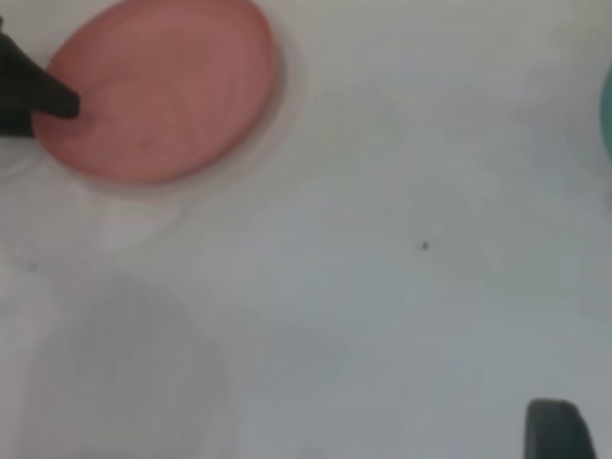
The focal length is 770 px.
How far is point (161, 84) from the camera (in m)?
0.619
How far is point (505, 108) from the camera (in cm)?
55.0
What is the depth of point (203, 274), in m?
0.531
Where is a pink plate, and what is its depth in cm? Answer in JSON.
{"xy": [172, 69], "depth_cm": 62.5}
